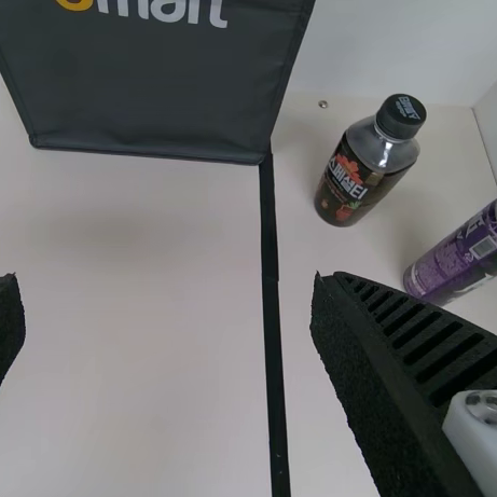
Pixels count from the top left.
Input: Suppose a light puff of air blows the bottle near (377, 150) slightly toward the camera's right. Do the bottle near (377, 150) and the black strip near (267, 210) end up closer together or further apart? Return JSON.
Output: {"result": "further apart"}
Input: The arm sets a ruler down so it separates the bottle near (377, 150) from the black strip near (267, 210). Which side of the ruler is the black strip near (267, 210) on in the image, right or left? Return JSON.
Output: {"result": "left"}
